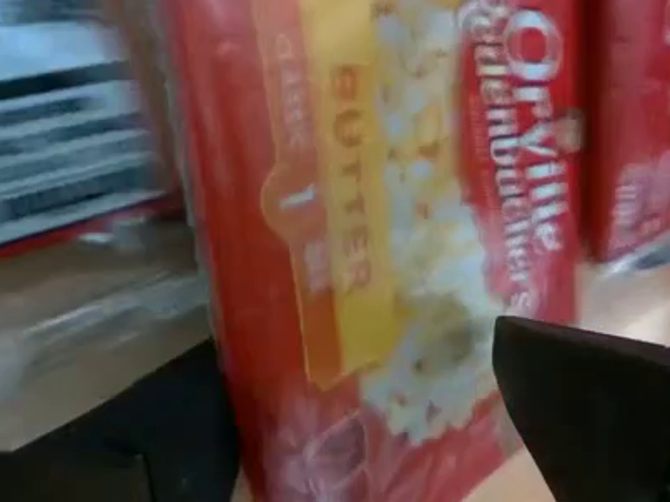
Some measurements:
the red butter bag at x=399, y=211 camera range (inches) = 4
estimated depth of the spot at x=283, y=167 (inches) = 3
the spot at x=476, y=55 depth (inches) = 4
